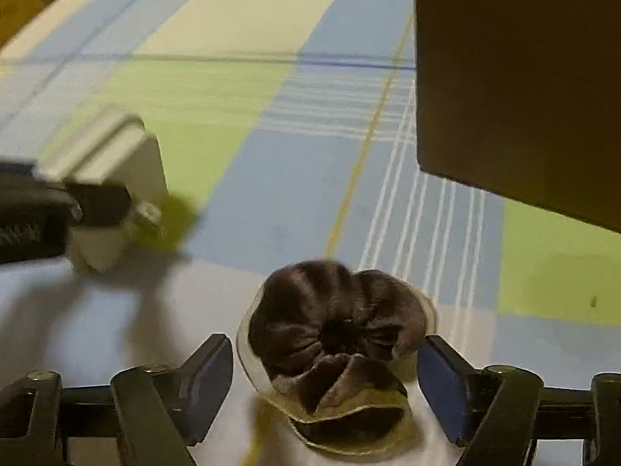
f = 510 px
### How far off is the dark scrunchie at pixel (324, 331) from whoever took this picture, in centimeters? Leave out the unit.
13.9

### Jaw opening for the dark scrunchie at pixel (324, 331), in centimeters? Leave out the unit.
4.2

